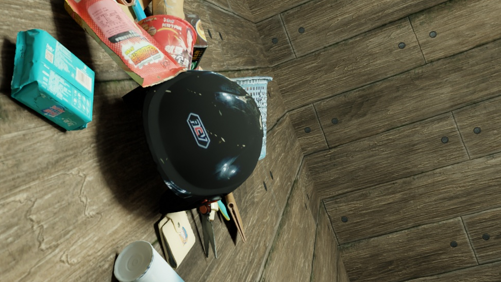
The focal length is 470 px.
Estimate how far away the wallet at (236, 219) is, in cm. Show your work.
Endpoints: (227, 194), (244, 242)
Actual size: about 12.6 cm
Size in the image = sqrt((244 - 227)^2 + (242 - 194)^2) = 51 px
Depth = focal length * actual size / size in the image = 470 * 12.6 / 51 = 116.1 cm
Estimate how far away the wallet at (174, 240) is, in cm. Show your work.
Endpoints: (165, 215), (180, 264)
Actual size: about 9.3 cm
Size in the image = sqrt((180 - 165)^2 + (264 - 215)^2) = 51 px
Depth = focal length * actual size / size in the image = 470 * 9.3 / 51 = 85.7 cm
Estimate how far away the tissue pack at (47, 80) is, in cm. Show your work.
Endpoints: (18, 32), (86, 127)
Actual size: about 15.6 cm
Size in the image = sqrt((86 - 18)^2 + (127 - 32)^2) = 117 px
Depth = focal length * actual size / size in the image = 470 * 15.6 / 117 = 62.7 cm
